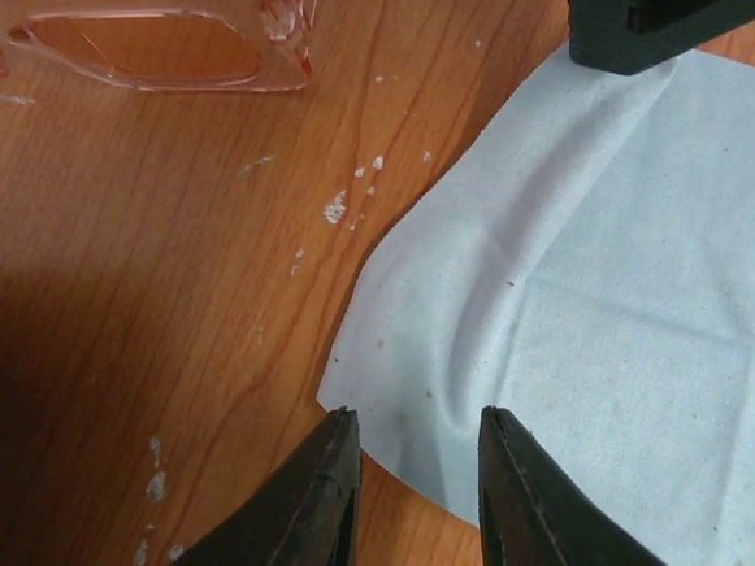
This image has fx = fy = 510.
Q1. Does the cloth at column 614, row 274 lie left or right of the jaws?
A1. Right

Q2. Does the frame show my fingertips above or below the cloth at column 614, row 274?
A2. Below

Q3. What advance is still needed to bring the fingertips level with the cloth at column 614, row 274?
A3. 42 mm

